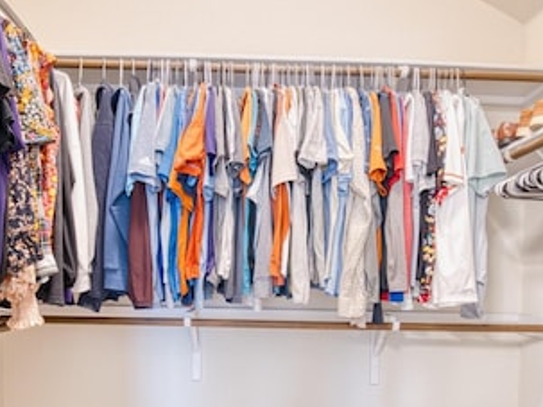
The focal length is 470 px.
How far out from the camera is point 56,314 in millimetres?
1913

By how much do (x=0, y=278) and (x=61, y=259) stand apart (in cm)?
24

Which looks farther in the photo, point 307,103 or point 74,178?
point 307,103

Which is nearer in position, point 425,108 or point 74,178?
point 74,178

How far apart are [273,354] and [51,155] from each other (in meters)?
1.23

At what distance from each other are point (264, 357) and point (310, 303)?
0.32 m

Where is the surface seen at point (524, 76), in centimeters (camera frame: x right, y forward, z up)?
(96, 192, 46)

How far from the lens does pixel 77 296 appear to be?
150 cm

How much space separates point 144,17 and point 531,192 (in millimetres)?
1713

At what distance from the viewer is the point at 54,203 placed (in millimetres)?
1342

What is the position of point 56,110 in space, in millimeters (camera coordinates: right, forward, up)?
(-669, 1504, 273)

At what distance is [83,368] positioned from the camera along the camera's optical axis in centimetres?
196

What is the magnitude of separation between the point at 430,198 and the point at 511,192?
0.83 feet

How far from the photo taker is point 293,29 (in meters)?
2.23

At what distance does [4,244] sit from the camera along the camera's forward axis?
44.0 inches

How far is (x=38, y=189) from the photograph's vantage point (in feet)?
4.04

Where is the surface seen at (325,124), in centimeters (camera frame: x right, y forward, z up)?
(18, 167, 25)

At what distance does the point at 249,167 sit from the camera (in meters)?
1.65

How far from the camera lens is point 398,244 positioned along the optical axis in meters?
1.61

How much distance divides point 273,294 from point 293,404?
680 mm
